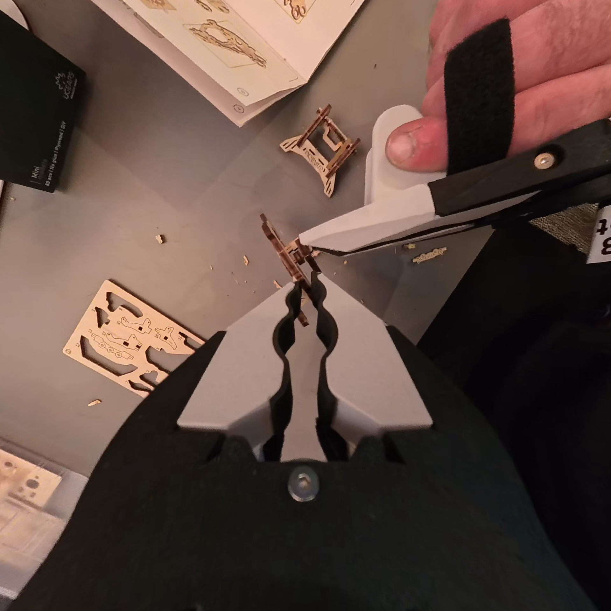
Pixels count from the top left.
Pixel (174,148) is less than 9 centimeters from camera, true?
No
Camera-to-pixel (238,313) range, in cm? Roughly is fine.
25
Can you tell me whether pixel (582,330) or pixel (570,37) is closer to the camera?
pixel (570,37)
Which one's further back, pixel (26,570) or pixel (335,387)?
pixel (26,570)
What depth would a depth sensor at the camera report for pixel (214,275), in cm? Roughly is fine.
24
